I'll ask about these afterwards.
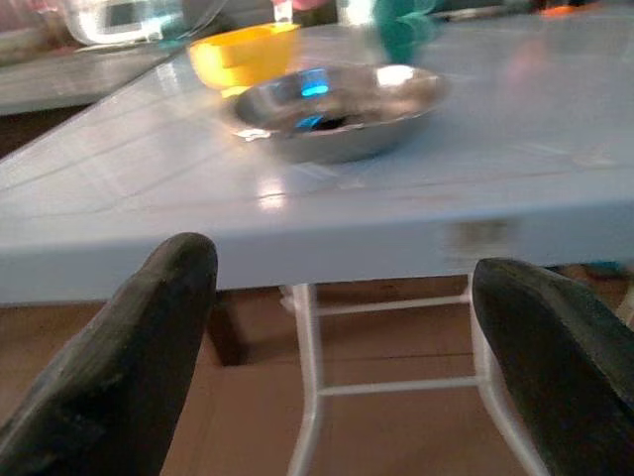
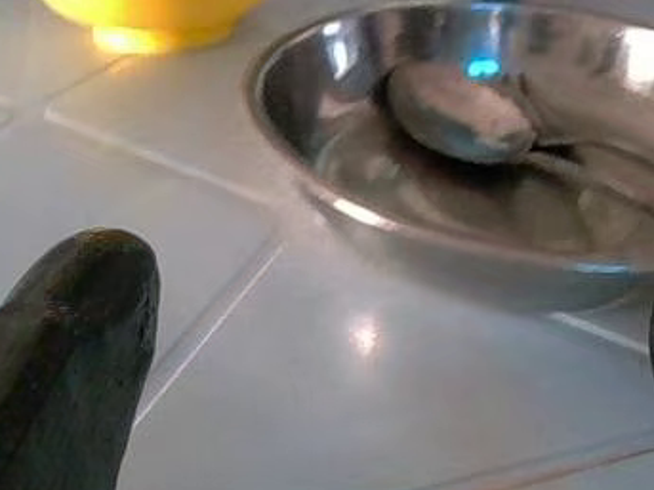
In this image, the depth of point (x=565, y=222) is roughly 21.8 centimeters.
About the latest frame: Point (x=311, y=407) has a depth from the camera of 16.2 centimeters.
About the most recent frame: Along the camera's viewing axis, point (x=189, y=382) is 16.8 centimeters out.
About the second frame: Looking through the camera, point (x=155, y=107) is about 27.7 centimeters away.
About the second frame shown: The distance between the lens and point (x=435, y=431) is 15.8 centimeters.
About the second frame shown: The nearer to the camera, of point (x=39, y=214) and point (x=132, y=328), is point (x=132, y=328).
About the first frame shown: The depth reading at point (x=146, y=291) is 7.0 centimeters.
